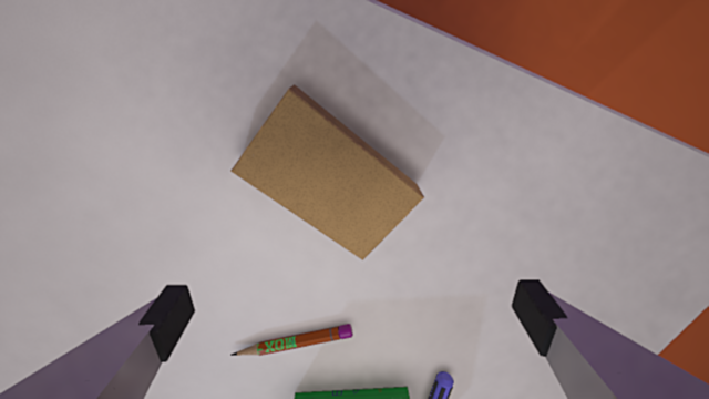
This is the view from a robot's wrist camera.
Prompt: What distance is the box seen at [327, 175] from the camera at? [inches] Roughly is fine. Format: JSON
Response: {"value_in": 7}

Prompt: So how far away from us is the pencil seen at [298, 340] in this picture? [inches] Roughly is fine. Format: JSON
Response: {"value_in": 10}

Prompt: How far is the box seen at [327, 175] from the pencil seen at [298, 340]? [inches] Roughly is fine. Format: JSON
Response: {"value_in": 5}

